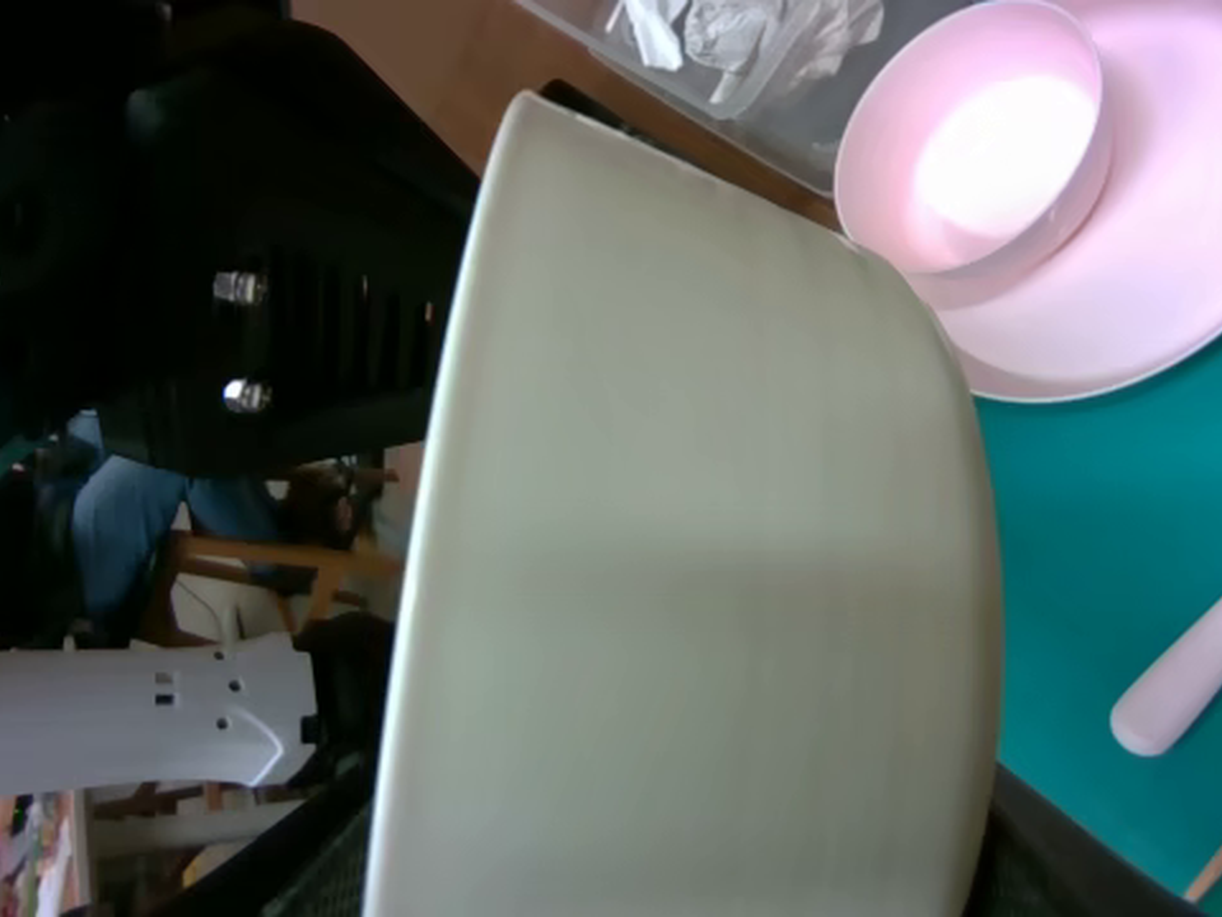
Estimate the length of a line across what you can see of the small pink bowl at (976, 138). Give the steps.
True span: about 11.6 cm
Edge pixels: (843, 138), (1108, 138)
Span in the image = 1108 - 843 = 265 px
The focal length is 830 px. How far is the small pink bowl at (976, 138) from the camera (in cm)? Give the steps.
Depth = focal length * true span / span in the image = 830 * 11.6 / 265 = 36.3 cm
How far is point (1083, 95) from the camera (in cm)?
34.1
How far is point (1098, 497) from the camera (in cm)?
32.8
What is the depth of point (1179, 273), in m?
0.316
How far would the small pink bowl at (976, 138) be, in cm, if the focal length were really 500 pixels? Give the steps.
Depth = focal length * true span / span in the image = 500 * 11.6 / 265 = 21.9 cm
